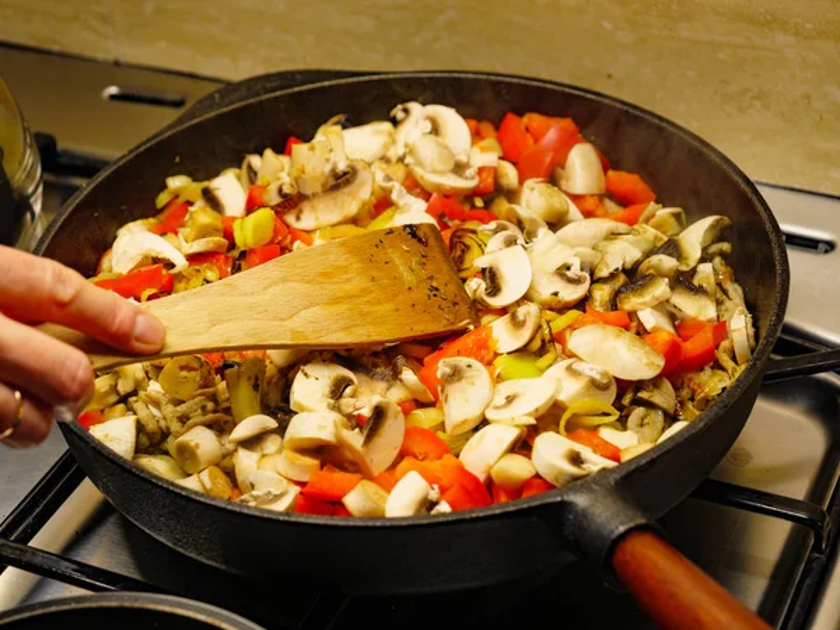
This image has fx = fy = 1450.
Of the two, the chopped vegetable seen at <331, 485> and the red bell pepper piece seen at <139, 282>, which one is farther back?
red bell pepper piece
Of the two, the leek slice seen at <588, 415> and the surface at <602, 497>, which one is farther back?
leek slice seen at <588, 415>
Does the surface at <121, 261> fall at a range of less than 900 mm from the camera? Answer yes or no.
yes
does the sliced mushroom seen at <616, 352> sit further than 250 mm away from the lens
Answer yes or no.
yes
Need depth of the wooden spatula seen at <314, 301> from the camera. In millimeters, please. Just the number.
578
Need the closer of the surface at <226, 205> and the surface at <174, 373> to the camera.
surface at <174, 373>
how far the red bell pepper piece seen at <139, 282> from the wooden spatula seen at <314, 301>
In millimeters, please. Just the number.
103
